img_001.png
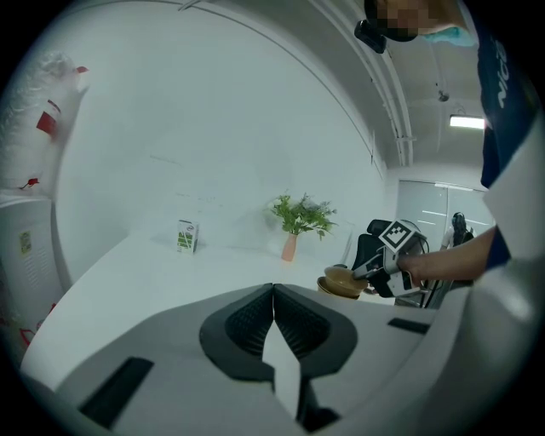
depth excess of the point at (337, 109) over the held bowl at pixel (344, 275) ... 59.3 centimetres.
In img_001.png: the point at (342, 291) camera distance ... 26.0 centimetres.
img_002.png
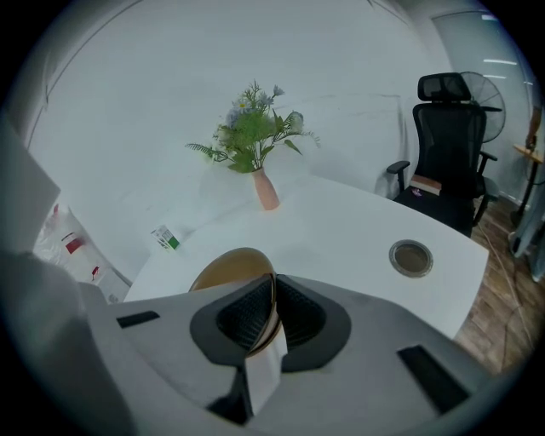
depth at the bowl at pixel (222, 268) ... 14.2 centimetres.
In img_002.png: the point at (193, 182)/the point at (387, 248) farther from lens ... The point at (193, 182).
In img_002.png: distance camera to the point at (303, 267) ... 20.2 centimetres.
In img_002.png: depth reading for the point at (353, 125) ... 51.1 centimetres.
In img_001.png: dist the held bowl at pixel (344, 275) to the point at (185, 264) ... 45.1 centimetres.
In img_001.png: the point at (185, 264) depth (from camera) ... 32.1 centimetres.
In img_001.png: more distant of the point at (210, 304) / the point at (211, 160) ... The point at (211, 160).
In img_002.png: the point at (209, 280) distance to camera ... 14.0 centimetres.
